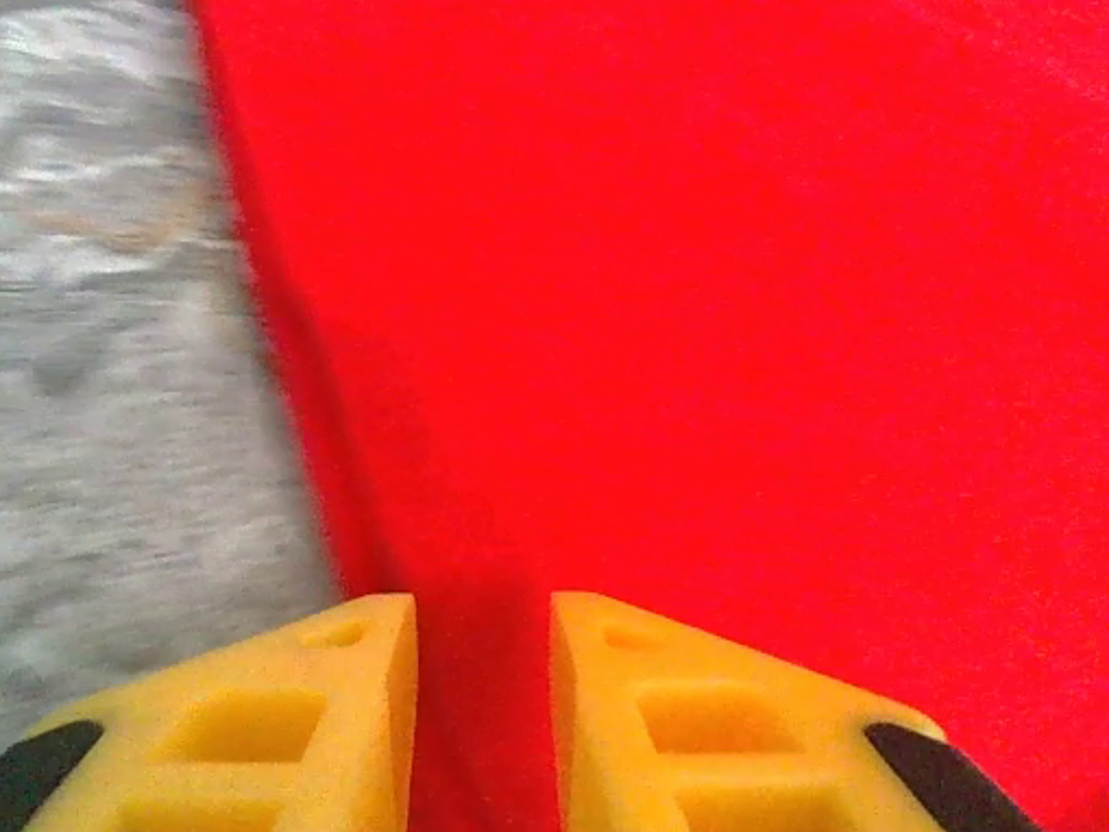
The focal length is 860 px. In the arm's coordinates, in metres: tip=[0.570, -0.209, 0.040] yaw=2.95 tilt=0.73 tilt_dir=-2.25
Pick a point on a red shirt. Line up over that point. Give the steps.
Red shirt: at (678, 231)
Where the gripper would land: (458, 630)
Gap right in the image ≈ 0.029 m
Gap up in the image ≈ 0.049 m
Image right, in the arm's axes = (cos(yaw), sin(yaw)) = (cos(2.95), sin(2.95)) = (-0.982, 0.190)
Image up, in the arm's axes = (-sin(yaw), cos(yaw)) = (-0.190, -0.982)
Move = gap right × image right + gap up × image up = 0.029 × (-0.982, 0.190) + 0.049 × (-0.190, -0.982) = (-0.038, -0.043) m
Target = tip + move = (0.570, -0.209) + (-0.038, -0.043) = (0.532, -0.252) m
Distance to move = √((-0.038)² + (-0.043)²) = 0.057 m
Lined up to begin with (within 0.02 m)? 0.057 ≥ 0.02, so no
